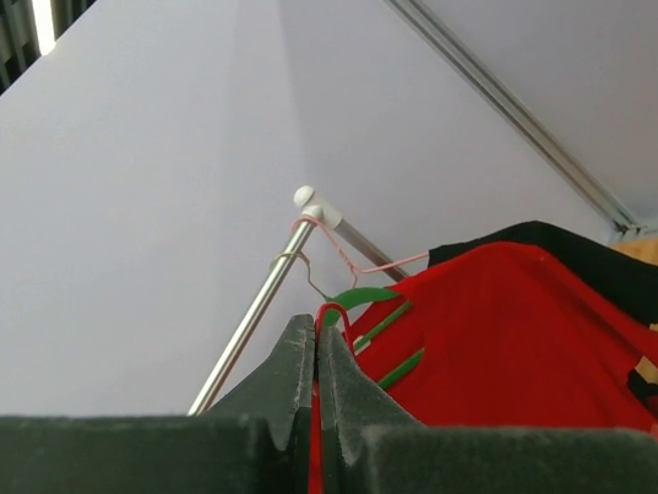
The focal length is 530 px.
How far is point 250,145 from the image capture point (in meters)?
0.777

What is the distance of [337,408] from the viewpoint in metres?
0.085

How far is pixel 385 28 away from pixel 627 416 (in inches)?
27.08

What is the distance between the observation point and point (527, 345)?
63.4 cm

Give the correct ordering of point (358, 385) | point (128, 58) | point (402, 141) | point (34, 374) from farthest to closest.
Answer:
point (402, 141) > point (128, 58) > point (34, 374) > point (358, 385)

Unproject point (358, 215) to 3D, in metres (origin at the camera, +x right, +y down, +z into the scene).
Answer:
(0.045, -0.049, 0.835)

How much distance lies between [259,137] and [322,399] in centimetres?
72.6

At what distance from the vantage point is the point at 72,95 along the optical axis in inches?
26.93

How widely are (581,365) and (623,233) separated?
1.810ft

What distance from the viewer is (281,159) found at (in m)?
0.795

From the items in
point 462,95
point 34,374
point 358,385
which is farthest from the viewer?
point 462,95

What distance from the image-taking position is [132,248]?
2.256 ft

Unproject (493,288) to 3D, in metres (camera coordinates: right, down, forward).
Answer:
(0.188, 0.048, 0.610)

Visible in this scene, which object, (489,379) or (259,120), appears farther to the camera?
(259,120)

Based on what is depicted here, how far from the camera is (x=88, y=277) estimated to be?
2.162 feet

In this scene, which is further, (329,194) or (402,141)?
(402,141)

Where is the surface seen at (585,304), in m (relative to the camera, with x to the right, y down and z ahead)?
(0.294, 0.066, 0.608)

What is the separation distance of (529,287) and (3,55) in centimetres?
333.9

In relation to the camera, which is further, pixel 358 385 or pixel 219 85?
pixel 219 85

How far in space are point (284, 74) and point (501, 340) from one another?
1.639ft

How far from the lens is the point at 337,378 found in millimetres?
99

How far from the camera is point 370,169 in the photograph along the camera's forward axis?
0.856 m

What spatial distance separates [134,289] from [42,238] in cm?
12.6
